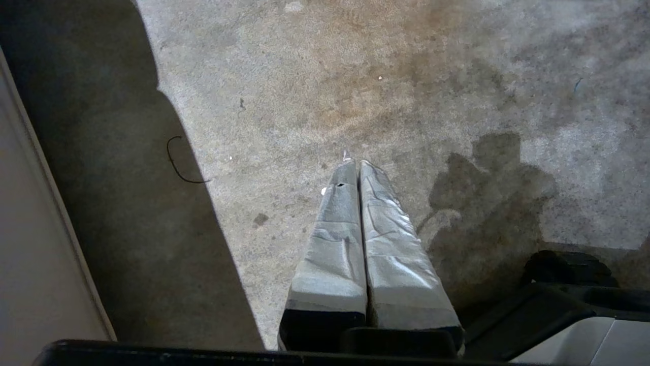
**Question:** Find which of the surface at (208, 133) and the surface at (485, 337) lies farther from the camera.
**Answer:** the surface at (208, 133)

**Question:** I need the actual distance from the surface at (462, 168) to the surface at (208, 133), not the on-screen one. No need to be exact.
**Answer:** 0.41 m

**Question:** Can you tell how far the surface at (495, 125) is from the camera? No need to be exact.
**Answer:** 0.51 m

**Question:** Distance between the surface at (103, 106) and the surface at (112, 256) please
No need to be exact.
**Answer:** 0.25 m

